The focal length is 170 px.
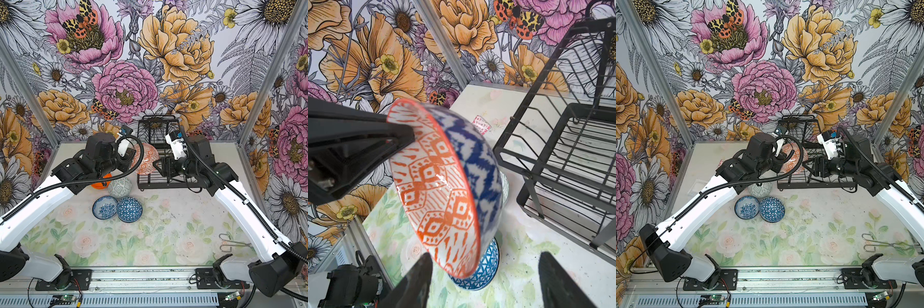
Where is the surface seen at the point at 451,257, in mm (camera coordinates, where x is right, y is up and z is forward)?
(-7, -75, 132)

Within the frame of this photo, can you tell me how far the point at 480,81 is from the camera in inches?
32.35

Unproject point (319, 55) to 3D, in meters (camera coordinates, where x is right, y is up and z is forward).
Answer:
(-0.387, 0.254, 0.555)

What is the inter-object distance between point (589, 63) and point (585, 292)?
496 millimetres

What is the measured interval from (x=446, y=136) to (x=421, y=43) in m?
0.757

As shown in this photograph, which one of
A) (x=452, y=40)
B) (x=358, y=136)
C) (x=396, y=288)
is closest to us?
(x=396, y=288)

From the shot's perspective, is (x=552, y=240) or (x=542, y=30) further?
(x=542, y=30)

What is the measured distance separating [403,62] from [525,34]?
1.447 feet

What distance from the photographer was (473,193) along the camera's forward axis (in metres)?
0.079

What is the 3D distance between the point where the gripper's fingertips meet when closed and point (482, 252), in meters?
0.005

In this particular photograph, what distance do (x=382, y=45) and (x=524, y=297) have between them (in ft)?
2.581

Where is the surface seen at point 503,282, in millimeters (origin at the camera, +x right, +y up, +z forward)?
(91, -260, 350)

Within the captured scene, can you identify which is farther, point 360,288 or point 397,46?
point 397,46

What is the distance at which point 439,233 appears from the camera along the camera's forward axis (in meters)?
0.155

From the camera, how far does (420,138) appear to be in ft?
0.510

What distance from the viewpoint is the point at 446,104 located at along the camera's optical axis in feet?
2.845

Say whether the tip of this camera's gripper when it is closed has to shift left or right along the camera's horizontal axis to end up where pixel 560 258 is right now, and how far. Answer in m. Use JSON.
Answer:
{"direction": "right", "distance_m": 0.189}

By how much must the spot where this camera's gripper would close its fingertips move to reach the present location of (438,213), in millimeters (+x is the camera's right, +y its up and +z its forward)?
(-34, 1, 77)

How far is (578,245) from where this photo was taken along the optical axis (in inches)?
12.15

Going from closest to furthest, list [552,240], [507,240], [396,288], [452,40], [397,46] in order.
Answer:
[396,288] → [552,240] → [507,240] → [397,46] → [452,40]

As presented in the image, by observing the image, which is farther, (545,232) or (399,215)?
(399,215)

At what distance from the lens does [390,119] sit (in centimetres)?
13.8

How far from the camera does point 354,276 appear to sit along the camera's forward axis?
41.3cm

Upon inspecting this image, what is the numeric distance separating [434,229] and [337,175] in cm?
8.6

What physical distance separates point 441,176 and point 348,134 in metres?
0.080

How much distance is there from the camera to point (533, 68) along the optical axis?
0.564m

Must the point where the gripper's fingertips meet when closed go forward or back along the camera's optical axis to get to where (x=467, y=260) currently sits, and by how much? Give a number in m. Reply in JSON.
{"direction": "forward", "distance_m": 0.023}
